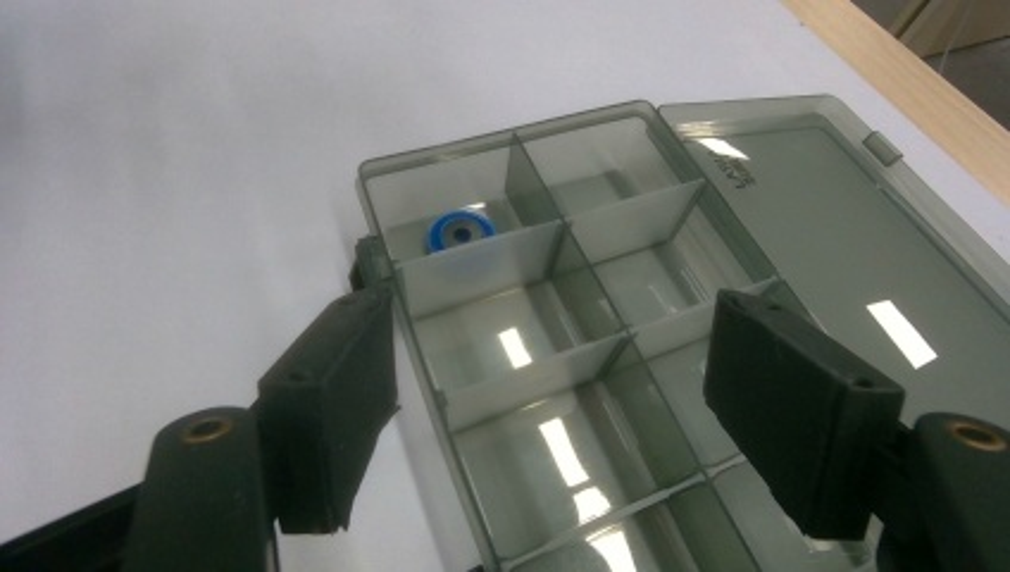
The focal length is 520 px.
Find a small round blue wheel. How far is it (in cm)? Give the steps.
Position in the image: (460, 227)
Edge pixels: (427, 236), (487, 219)
Span in the image = √((487 − 427)² + (236 − 219)²) = 62 px
True span ≈ 2.7 cm
Depth = focal length × true span / span in the image = 520 × 2.7 / 62 = 22.6 cm
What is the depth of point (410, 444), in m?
0.187
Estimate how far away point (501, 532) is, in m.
0.173
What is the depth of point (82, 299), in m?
0.202
